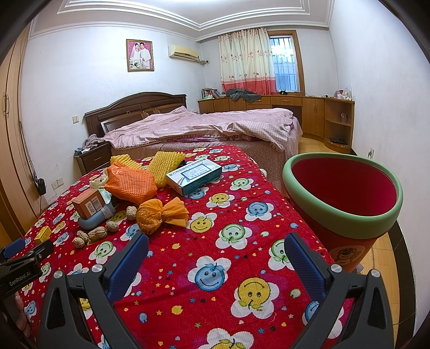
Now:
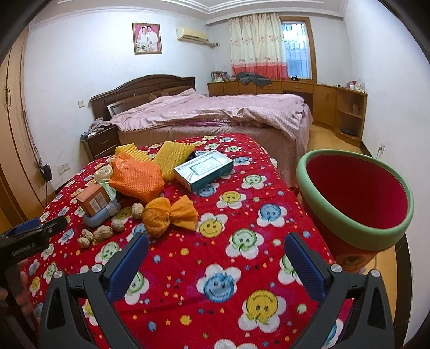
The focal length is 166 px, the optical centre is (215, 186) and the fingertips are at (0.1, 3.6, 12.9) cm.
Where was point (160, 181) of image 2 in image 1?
[152, 186]
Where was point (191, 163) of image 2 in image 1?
[182, 170]
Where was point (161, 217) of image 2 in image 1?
[153, 215]
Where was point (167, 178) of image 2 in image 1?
[159, 184]
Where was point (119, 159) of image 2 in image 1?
[114, 166]
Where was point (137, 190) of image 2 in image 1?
[131, 194]
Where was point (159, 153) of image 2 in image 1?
[151, 162]
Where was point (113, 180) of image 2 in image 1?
[108, 184]
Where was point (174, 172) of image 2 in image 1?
[166, 178]
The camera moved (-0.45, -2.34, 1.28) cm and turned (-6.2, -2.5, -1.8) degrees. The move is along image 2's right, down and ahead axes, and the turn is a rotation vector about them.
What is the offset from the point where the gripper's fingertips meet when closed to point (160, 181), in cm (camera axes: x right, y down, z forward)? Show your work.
Match in image 1: (152, 186)
Lens distortion: small
Corrected for the turn = (152, 186) rotated by (6.2, 2.5, 1.8) degrees = (160, 166)
Shift in y = 166 - 181 = -15 px
Pixels from centre = 166 - 186 = -20 px
Depth = (focal length * move down - pixels from centre * move ahead) / shift = (166 * (-2.34) - (-20) * 1.28) / (-15) = (-388.44 - (-25.6)) / (-15) = -362.84 / (-15) = 24.2 cm
Right of the camera ≈ -8.4 cm
Down from the camera ≈ -0.7 cm
Offset = (right, down, depth) - fingertips = (-8.4, -0.7, 24.2) - (0.1, 3.6, 12.9) = (-8.5, -4.3, 11.3) cm
Would the fingertips close on that exact spot? no
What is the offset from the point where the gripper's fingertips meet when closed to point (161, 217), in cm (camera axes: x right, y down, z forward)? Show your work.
Match in image 1: (153, 215)
Lens distortion: small
Corrected for the turn = (153, 215) rotated by (6.2, 2.5, 1.8) degrees = (161, 195)
Shift in y = 195 - 217 = -22 px
Pixels from centre = 195 - 186 = 9 px
Depth = (focal length * move down - pixels from centre * move ahead) / shift = (166 * (-2.34) - 9 * 1.28) / (-22) = (-388.44 - 11.52) / (-22) = -399.96 / (-22) = 18.2 cm
Right of the camera ≈ -6.3 cm
Down from the camera ≈ 3.5 cm
Offset = (right, down, depth) - fingertips = (-6.3, 3.5, 18.2) - (0.1, 3.6, 12.9) = (-6.4, -0.1, 5.3) cm
Would the fingertips close on that exact spot? no
